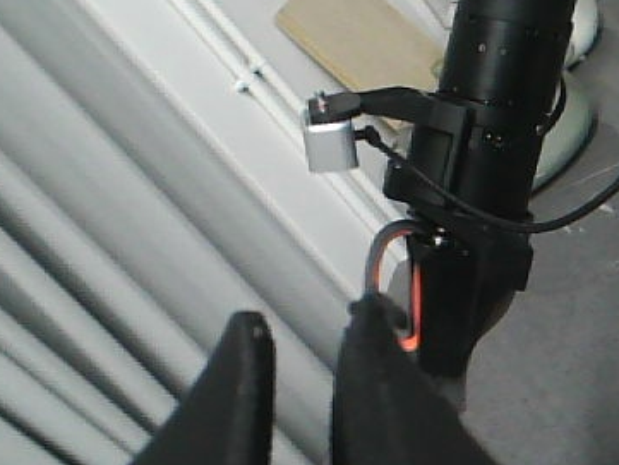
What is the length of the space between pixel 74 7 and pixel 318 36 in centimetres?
34.9

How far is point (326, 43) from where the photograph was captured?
1.139 metres

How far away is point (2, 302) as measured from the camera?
2.592 feet

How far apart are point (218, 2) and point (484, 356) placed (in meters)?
0.528

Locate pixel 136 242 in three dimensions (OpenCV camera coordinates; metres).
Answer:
(-0.184, 0.010, 0.903)

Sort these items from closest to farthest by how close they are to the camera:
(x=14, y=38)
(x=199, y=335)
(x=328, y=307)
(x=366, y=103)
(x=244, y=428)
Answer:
(x=244, y=428) < (x=366, y=103) < (x=14, y=38) < (x=199, y=335) < (x=328, y=307)

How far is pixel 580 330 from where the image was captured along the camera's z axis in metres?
0.822

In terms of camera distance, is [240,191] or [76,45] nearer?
[76,45]

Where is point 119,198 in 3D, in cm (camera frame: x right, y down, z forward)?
(-20.1, -3.6, 89.4)

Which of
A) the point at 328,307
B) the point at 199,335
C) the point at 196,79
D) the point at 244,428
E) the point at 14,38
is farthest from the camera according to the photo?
the point at 328,307

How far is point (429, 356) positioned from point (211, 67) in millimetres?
680

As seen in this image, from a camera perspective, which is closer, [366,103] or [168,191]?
[366,103]

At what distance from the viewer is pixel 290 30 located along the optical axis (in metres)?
1.115

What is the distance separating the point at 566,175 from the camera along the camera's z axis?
105.5 centimetres

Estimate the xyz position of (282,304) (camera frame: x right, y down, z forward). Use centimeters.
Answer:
(-3.3, 8.6, 104.0)

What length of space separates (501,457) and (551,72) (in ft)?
1.537

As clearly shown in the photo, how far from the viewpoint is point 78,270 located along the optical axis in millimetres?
833

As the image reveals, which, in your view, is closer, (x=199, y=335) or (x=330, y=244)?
(x=199, y=335)

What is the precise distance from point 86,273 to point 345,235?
1.294 feet

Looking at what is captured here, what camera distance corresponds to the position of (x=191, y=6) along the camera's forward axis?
3.312ft

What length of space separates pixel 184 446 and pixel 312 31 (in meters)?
1.090

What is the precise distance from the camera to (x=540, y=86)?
390mm

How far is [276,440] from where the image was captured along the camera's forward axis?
0.272 ft
